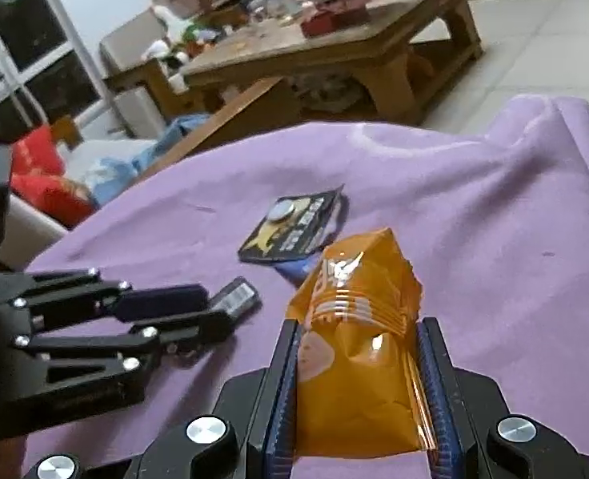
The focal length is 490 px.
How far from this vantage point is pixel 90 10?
3292 mm

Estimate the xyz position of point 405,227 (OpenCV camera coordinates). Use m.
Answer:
(0.058, -0.006, 0.254)

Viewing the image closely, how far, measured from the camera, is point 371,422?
0.092m

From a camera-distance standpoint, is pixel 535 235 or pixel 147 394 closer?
pixel 535 235

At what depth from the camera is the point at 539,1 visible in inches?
96.60

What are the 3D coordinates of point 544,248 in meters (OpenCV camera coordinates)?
(0.111, 0.005, 0.201)

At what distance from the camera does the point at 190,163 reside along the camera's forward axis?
46.1cm

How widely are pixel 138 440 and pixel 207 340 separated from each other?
6.6cm

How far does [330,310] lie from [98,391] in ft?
0.405

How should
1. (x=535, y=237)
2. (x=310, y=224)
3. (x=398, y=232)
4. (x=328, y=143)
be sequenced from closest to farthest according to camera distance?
(x=535, y=237)
(x=398, y=232)
(x=310, y=224)
(x=328, y=143)

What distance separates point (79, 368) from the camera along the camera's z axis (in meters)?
0.192

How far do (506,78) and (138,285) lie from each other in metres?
1.979

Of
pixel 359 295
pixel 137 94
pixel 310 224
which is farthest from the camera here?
pixel 137 94

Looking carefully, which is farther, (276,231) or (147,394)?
(276,231)

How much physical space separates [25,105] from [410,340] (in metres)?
3.820

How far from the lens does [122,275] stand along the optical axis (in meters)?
0.384

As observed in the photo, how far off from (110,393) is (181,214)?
23.4 cm

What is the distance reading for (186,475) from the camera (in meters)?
0.070

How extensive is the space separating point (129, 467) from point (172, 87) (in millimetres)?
3105

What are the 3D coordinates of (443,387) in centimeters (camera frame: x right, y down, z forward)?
(2.8, 2.9, 9.0)

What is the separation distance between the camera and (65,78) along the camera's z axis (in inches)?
131.58

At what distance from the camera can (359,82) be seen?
78.82 inches

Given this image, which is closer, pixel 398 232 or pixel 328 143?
pixel 398 232
